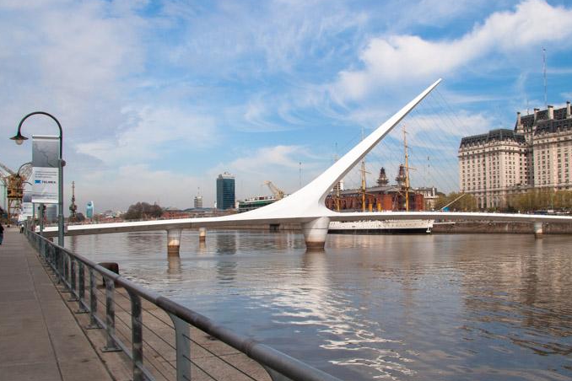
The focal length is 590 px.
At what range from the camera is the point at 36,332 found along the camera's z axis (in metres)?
6.76

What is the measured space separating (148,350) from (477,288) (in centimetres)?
1328

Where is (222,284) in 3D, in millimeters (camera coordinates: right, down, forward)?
(-2153, 3199, 20151)

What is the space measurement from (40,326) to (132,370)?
2752 mm

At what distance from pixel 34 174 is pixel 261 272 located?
36.9ft

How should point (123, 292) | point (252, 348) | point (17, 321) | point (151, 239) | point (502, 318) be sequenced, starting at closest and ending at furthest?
1. point (252, 348)
2. point (17, 321)
3. point (502, 318)
4. point (123, 292)
5. point (151, 239)

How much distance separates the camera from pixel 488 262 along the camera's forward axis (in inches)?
1130

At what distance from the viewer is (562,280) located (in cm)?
1995

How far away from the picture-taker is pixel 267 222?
143 feet

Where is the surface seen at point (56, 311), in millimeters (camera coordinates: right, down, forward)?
(-3220, 1703, 8458)

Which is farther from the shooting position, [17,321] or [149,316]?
[149,316]

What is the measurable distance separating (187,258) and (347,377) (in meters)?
29.5

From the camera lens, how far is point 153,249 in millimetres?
47835

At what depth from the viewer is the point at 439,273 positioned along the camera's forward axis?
76.0 ft

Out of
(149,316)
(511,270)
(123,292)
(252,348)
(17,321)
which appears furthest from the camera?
(511,270)

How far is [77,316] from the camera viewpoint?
7.98m

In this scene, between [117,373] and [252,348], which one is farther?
[117,373]

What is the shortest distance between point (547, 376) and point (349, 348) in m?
2.92

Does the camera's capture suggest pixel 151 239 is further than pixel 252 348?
Yes

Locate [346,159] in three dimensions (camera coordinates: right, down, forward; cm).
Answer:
(481, -244, 4693)

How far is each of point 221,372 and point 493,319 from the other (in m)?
7.77

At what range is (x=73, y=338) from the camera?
6.45 meters

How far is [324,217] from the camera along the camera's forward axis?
44900mm
